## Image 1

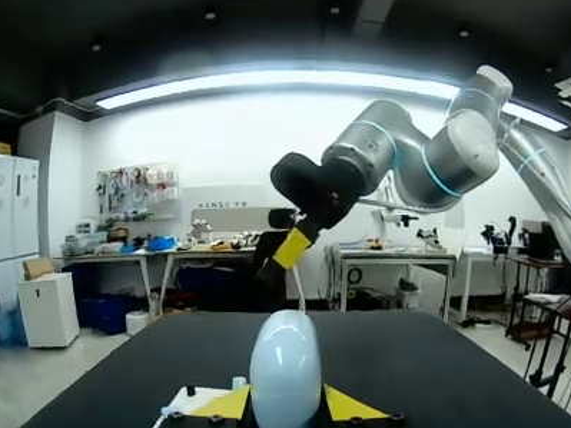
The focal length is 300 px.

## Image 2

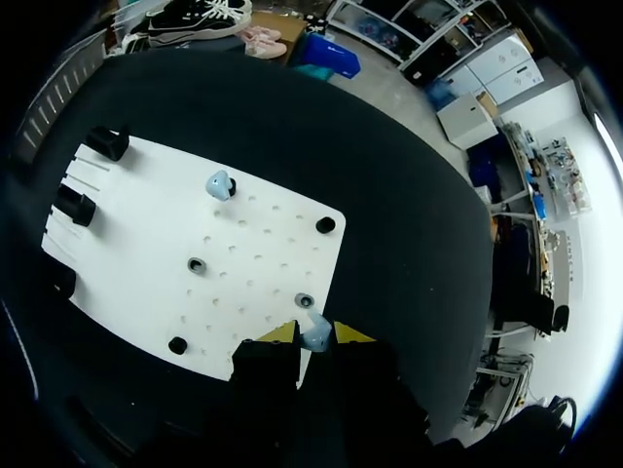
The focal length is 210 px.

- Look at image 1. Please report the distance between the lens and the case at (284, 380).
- 0.3 ft
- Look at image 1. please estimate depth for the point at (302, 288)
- 10.1 ft
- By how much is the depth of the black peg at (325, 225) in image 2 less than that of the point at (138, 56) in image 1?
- 8.6 ft
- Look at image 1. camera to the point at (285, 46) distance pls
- 9.0 ft
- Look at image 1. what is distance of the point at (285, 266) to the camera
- 1.0 ft
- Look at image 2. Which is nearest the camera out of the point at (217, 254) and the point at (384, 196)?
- The point at (217, 254)
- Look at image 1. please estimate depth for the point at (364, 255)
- 7.4 ft
